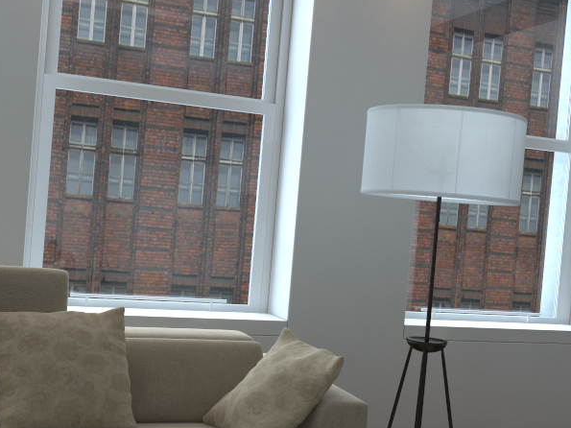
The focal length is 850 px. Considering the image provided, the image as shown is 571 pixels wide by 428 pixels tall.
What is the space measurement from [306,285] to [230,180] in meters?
0.72

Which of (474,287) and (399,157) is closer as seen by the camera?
(399,157)

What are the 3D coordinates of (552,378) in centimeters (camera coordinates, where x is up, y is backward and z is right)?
(-99, -507, 161)

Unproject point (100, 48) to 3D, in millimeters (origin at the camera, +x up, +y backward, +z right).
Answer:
(862, -4481, -965)

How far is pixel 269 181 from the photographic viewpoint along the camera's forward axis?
477 centimetres

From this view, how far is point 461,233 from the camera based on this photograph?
521 centimetres

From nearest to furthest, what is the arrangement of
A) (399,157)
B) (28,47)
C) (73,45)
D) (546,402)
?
(399,157) → (28,47) → (73,45) → (546,402)

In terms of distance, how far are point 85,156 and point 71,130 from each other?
0.15 m

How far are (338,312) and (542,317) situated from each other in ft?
5.33

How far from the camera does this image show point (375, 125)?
3620 mm

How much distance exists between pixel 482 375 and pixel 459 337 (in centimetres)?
28

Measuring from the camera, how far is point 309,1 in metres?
4.54

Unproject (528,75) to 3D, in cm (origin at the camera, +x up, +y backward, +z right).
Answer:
(88, -539, 154)

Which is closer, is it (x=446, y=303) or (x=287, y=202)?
(x=287, y=202)

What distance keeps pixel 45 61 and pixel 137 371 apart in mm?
1862

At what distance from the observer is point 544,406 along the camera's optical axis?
506cm

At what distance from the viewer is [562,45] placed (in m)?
5.47

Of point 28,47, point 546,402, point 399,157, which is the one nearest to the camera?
point 399,157

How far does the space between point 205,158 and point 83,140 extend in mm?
657

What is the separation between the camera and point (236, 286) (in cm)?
473

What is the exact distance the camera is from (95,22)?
176 inches

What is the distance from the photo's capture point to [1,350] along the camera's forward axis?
10.1ft

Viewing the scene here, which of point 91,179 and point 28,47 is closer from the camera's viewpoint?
point 28,47
